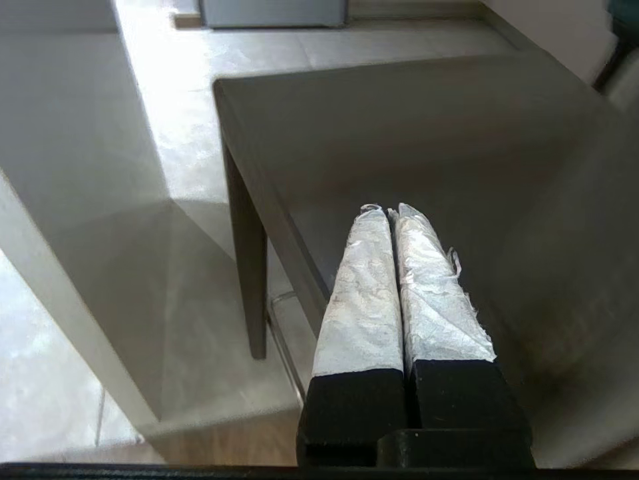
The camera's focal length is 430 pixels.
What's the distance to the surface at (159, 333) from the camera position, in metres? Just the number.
0.847
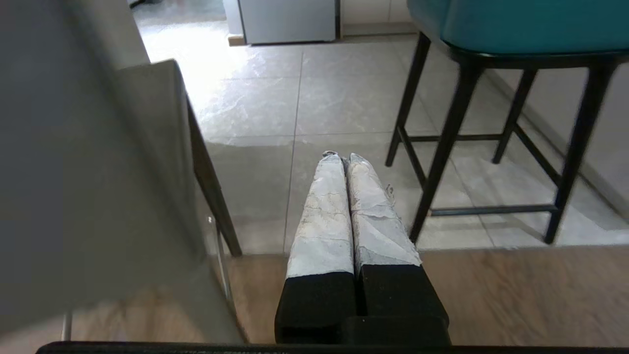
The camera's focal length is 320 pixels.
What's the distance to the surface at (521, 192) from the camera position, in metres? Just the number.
1.065
